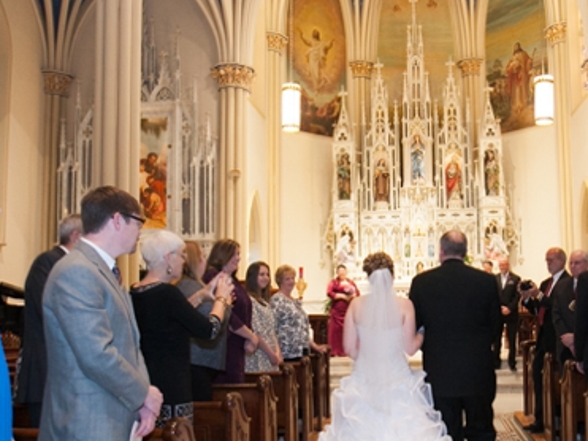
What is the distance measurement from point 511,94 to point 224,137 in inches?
319

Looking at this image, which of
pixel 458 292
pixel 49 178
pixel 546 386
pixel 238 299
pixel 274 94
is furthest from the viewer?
pixel 274 94

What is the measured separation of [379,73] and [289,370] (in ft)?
49.1

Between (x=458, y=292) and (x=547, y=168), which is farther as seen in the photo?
(x=547, y=168)

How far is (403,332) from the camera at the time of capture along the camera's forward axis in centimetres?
424

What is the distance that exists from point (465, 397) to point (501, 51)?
17515 mm

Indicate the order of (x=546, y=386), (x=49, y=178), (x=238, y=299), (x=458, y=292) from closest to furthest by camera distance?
(x=458, y=292) → (x=238, y=299) → (x=546, y=386) → (x=49, y=178)

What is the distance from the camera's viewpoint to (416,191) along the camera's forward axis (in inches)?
740

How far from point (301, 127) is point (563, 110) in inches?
257

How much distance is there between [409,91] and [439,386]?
1582 centimetres

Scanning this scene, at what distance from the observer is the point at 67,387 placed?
2.98m

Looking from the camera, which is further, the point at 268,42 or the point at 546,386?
the point at 268,42

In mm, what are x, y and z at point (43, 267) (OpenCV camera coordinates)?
(-1259, 247, 4260)

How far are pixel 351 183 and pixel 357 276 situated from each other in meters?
2.54

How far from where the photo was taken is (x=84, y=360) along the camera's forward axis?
2.86m

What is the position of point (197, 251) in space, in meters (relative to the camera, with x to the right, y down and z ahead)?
(-0.54, 0.18, 4.66)

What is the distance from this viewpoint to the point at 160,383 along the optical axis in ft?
12.7

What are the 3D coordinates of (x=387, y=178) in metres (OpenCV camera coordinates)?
(2.34, -1.02, 19.31)

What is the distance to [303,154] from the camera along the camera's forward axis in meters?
20.3

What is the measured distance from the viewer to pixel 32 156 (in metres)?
16.3

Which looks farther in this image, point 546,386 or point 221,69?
point 221,69

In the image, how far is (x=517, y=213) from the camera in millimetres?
19184

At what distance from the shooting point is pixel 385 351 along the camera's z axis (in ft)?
13.7
